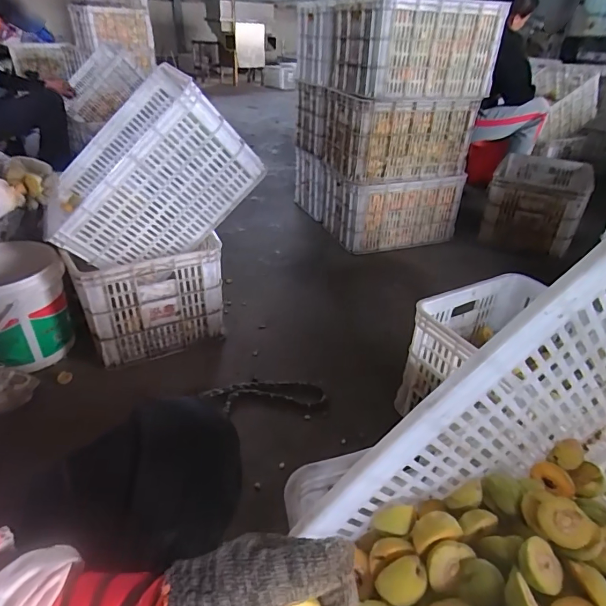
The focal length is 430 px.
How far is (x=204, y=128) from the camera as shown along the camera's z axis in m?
0.994

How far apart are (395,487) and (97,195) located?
0.873m

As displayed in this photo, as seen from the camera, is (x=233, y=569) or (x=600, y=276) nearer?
(x=233, y=569)

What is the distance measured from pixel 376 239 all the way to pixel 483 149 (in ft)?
2.934

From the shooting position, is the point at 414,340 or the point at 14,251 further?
the point at 14,251

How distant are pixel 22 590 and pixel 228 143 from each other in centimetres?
98.8

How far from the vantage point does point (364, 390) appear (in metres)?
1.000

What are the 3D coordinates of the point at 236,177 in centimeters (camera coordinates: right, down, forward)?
(-17.0, -32.1, 109.5)

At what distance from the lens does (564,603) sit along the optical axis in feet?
1.308

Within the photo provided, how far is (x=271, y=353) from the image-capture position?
3.777 feet

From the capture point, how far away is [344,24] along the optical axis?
1.295 m

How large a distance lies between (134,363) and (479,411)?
0.904 meters

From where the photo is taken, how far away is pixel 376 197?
62.94 inches

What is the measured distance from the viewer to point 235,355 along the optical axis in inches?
44.95

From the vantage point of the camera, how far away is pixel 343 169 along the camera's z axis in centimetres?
165.0

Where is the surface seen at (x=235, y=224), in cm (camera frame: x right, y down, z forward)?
(-29.8, -34.3, 188.5)

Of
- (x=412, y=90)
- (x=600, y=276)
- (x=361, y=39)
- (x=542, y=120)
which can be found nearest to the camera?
(x=600, y=276)

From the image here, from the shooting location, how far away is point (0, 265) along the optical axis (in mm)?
1100

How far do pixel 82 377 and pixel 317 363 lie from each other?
587 mm

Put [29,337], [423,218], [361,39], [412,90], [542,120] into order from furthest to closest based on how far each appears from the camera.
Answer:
1. [542,120]
2. [423,218]
3. [412,90]
4. [361,39]
5. [29,337]

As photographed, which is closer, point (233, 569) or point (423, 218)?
point (233, 569)

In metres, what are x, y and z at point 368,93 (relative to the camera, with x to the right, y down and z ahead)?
(0.207, -0.666, 1.361)

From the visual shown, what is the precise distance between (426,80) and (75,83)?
1729 millimetres
